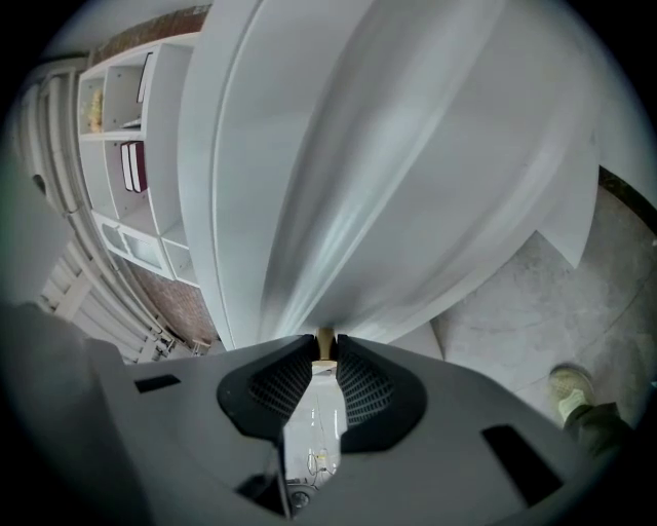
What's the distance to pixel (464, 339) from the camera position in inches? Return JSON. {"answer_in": 18}
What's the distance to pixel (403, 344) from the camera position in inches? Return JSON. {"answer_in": 21}
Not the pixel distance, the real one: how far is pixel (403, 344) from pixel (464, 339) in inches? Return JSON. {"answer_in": 10}
